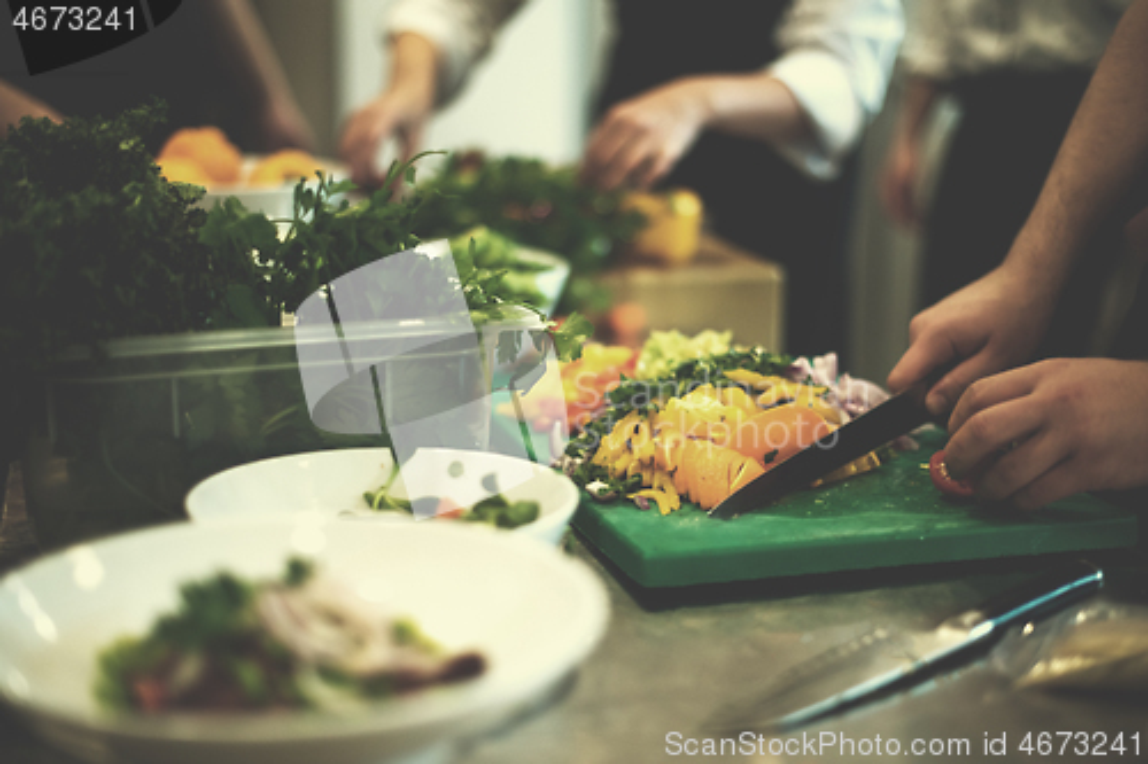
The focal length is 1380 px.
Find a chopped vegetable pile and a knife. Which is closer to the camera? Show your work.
Chopped vegetable pile: pixel (274, 650), depth ≈ 56.3 cm
Knife: pixel (898, 657), depth ≈ 69.8 cm
Compare the depths: 56.3 < 69.8
Closer: chopped vegetable pile
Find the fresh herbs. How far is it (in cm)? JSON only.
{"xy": [531, 214], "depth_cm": 160.8}
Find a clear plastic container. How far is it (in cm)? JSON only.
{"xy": [239, 409], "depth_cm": 76.7}
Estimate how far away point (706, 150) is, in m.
2.021
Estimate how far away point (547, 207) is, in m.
1.609
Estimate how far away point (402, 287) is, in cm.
79.8
